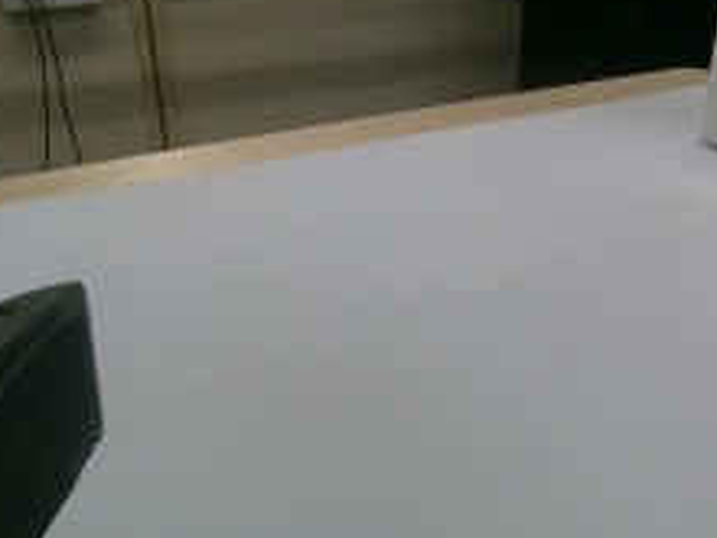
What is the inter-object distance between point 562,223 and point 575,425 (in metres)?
0.155

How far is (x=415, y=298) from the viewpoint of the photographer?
0.312m

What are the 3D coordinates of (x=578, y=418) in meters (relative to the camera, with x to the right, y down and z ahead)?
(0.077, 0.052, 0.246)

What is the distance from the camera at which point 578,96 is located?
63.5 centimetres

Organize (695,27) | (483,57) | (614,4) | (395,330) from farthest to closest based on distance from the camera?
1. (483,57)
2. (614,4)
3. (695,27)
4. (395,330)

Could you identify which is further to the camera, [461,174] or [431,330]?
[461,174]

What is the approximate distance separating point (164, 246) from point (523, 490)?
0.210m

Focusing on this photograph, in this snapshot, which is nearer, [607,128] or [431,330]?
[431,330]

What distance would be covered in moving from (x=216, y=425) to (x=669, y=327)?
188mm

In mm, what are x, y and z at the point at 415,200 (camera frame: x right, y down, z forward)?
(32, -38, 394)

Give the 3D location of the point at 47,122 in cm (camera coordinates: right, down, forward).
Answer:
(-61.7, -29.1, 139.5)

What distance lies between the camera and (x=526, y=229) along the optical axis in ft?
1.210

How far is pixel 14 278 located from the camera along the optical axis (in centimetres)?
32.0

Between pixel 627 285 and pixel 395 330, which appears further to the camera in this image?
pixel 627 285

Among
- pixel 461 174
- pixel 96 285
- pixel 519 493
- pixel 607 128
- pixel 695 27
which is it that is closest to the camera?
pixel 519 493

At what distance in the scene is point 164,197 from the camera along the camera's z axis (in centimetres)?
39.3

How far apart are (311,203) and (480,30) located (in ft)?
5.243

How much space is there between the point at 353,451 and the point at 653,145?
34.1 centimetres

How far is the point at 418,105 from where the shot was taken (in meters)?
1.847

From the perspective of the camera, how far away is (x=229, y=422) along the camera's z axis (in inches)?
9.62

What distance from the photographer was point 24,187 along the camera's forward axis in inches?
18.04

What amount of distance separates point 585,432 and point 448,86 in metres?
1.714

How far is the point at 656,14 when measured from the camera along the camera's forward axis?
55.13 inches
